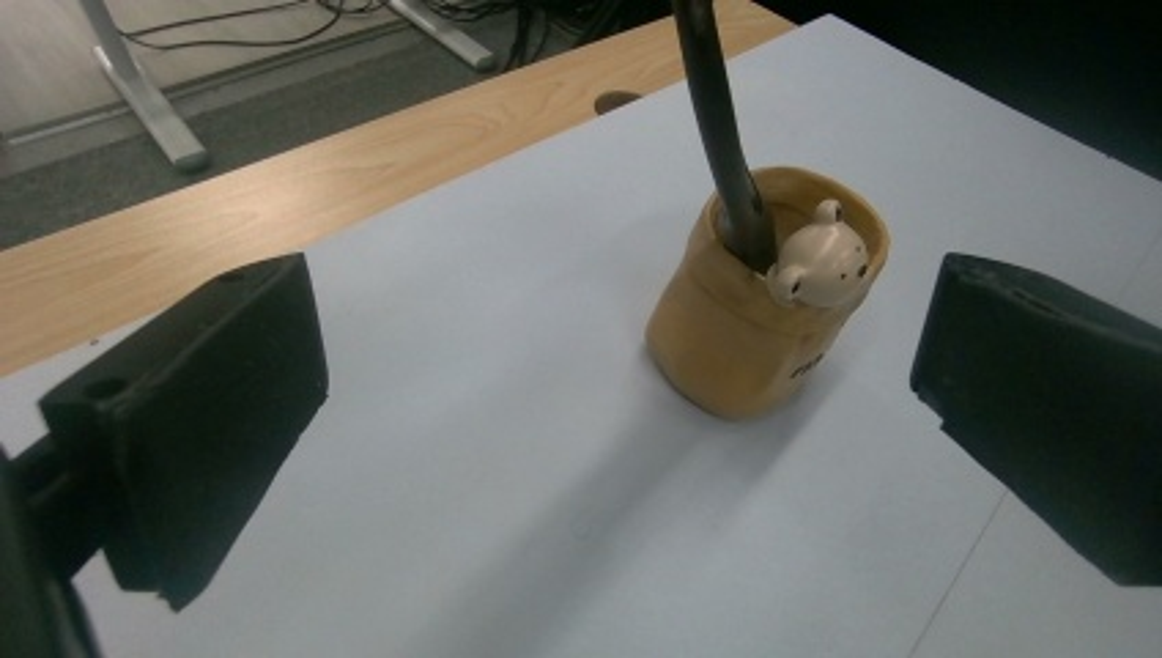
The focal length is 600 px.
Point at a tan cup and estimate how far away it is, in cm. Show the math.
Pixel: (735, 346)
Edge pixels: (688, 246), (833, 333)
Size in pixels = sqrt((833 - 688)^2 + (333 - 246)^2) = 169 px
Physical size ≈ 6.3 cm
Depth = focal length * physical size / size in pixels = 600 * 6.3 / 169 = 22.4 cm
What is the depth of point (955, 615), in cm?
22.0
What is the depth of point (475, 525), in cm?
21.9
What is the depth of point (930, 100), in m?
0.46
